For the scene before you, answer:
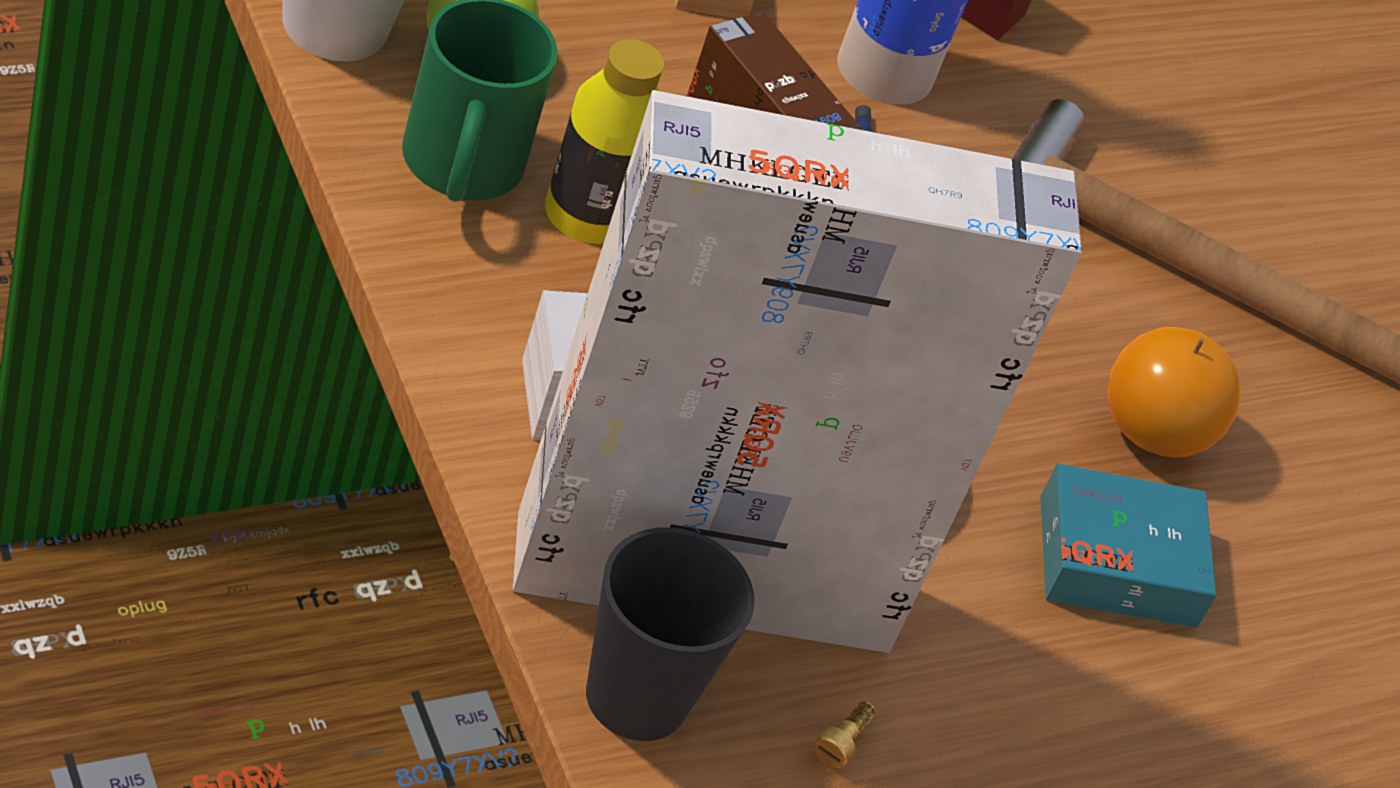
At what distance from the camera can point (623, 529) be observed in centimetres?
153.4

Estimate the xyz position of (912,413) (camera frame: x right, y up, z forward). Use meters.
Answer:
(0.099, -0.009, 1.468)

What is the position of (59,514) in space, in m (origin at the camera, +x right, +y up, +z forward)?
(-0.528, -0.099, 2.608)

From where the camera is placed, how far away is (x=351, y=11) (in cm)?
175.5

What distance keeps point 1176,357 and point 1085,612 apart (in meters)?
0.152

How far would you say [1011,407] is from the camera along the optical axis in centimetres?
174.0

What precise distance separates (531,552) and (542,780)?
106.8 centimetres

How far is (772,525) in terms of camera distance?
153.0 cm

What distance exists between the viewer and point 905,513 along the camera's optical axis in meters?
1.522

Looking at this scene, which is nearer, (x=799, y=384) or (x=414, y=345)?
(x=799, y=384)

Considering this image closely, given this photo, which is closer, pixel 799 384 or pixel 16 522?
pixel 799 384

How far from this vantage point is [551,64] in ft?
5.587

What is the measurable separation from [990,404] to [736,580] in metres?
0.149

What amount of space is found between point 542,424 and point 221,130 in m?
0.773

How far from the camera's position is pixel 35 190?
90.60 inches

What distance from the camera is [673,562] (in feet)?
4.981

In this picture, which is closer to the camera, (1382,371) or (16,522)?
(1382,371)
